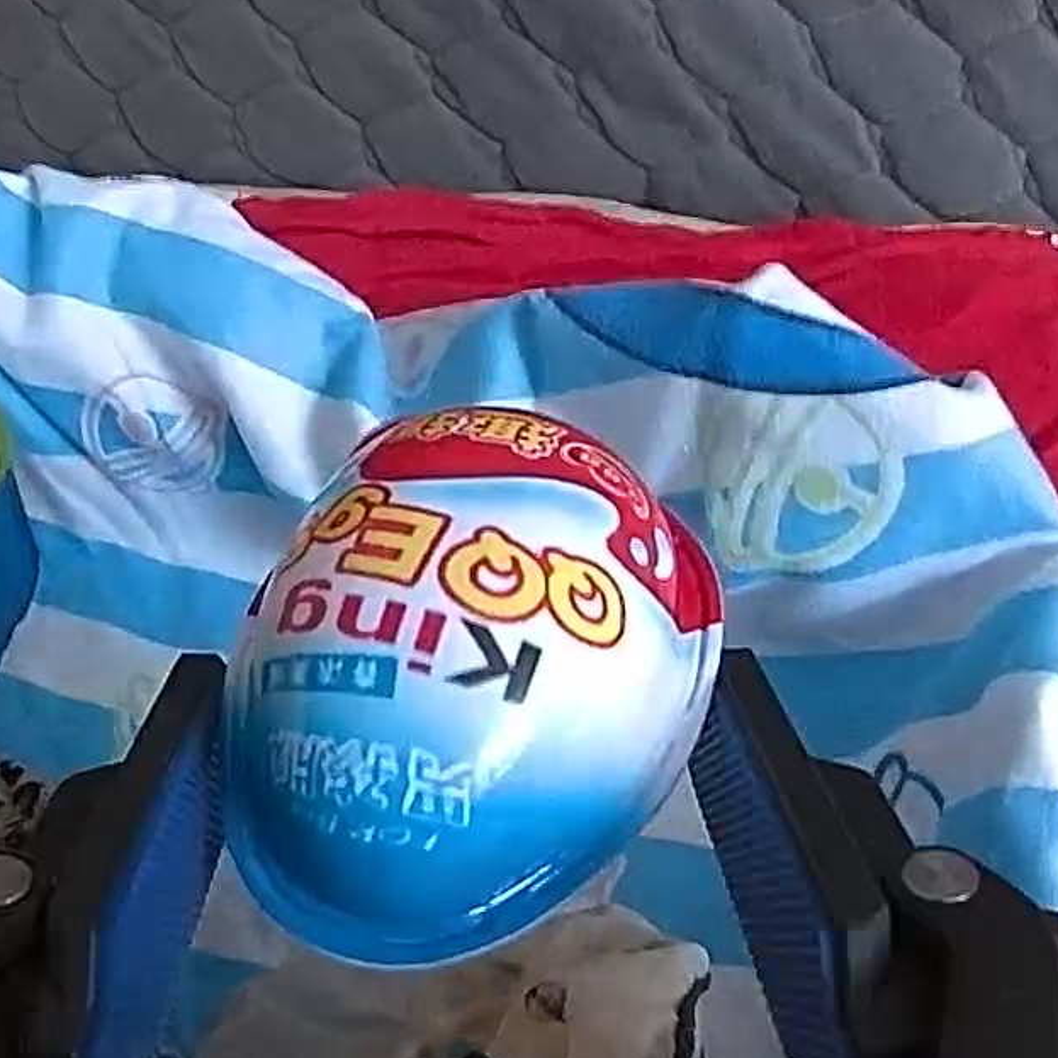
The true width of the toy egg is 4 centimeters.
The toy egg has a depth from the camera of 9 centimeters.
